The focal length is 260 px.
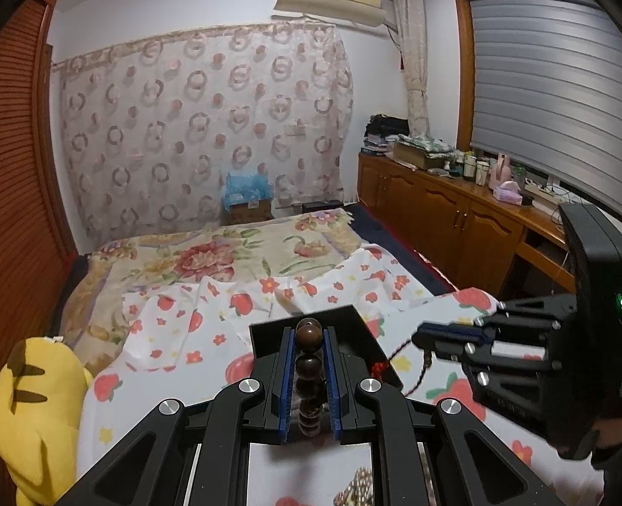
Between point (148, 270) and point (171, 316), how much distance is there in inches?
15.11

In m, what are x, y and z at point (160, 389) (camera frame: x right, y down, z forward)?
(-0.188, 0.166, 0.253)

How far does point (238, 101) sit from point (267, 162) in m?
0.54

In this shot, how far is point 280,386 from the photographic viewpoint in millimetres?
79

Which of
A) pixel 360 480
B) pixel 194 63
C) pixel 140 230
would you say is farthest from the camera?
pixel 140 230

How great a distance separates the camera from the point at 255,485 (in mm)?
168

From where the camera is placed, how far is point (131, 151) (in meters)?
1.46

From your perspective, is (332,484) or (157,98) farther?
(157,98)

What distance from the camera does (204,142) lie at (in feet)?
5.53

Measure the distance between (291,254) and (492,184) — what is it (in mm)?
1285

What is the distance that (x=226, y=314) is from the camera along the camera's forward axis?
733mm

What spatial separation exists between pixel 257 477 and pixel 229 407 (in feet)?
0.66

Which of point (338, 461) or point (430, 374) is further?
point (430, 374)

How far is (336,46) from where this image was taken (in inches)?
63.81

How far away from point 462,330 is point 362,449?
6.31 inches

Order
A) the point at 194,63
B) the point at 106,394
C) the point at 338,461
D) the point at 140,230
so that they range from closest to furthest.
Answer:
1. the point at 338,461
2. the point at 106,394
3. the point at 194,63
4. the point at 140,230

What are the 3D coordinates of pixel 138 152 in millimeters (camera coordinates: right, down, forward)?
(-1240, -749, 1492)

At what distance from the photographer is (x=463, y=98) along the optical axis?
143.6cm

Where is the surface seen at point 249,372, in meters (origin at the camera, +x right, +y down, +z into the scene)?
(-0.075, 0.145, 0.289)

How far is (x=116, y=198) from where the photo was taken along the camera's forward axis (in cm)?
155.5

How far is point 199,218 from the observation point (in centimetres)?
192.9

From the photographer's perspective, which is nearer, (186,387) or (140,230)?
(186,387)

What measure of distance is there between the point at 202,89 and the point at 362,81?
1.29 m
